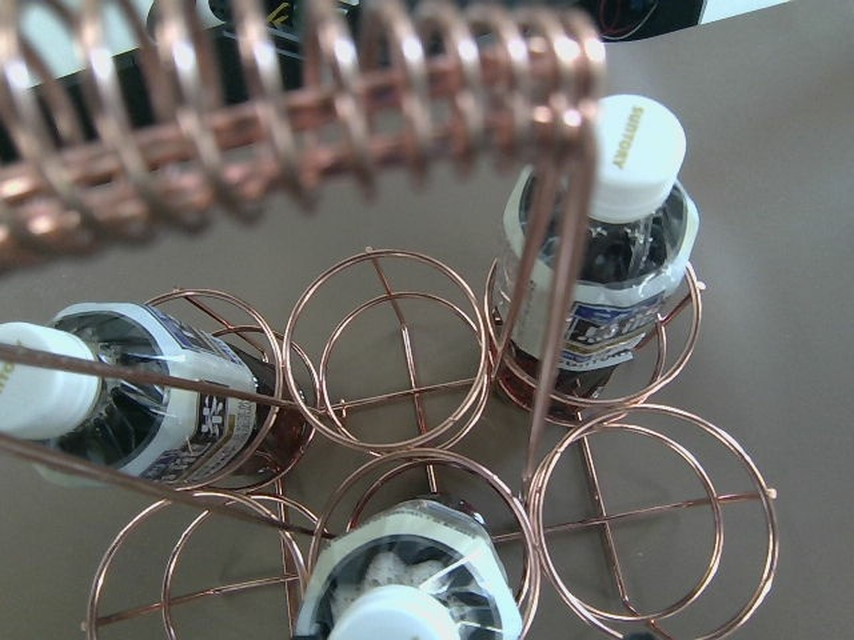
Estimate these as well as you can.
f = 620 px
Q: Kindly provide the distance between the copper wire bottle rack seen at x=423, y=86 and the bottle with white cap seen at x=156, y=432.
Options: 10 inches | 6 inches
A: 6 inches
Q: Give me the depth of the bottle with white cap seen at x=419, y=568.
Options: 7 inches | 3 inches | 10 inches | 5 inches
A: 7 inches
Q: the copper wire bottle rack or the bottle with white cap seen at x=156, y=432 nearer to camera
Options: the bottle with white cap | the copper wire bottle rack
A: the copper wire bottle rack
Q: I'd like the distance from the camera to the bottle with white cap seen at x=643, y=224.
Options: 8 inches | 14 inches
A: 8 inches
